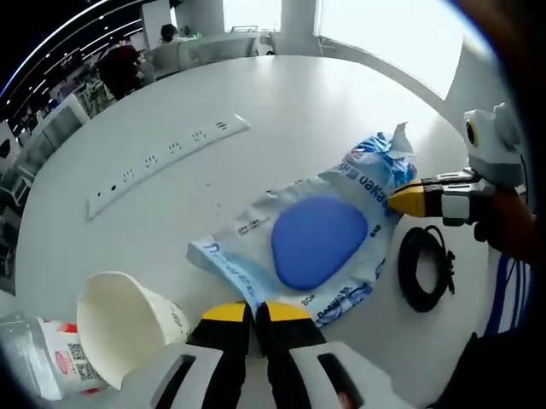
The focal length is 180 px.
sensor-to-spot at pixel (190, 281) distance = 17.6 centimetres
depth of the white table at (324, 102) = 33.8 centimetres
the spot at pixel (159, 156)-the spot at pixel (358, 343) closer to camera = The spot at pixel (358, 343)
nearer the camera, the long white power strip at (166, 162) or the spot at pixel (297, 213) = The spot at pixel (297, 213)
